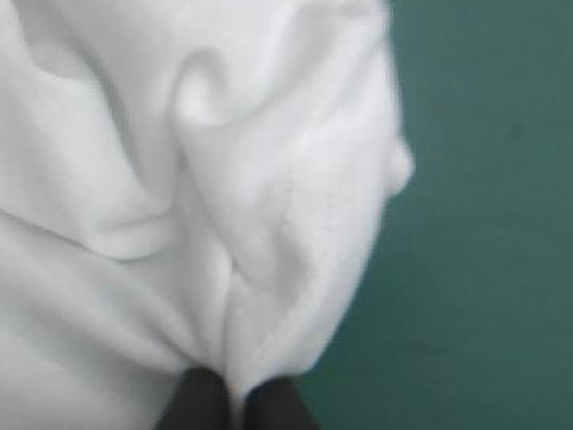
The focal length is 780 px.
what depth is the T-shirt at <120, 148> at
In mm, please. 149 mm
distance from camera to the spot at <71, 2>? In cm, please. 14.9 cm
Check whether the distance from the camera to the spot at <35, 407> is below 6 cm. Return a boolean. False
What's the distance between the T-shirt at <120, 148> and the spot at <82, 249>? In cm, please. 2.1 cm
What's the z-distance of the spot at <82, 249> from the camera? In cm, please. 14.7 cm
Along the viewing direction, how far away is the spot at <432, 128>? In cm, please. 17.1 cm
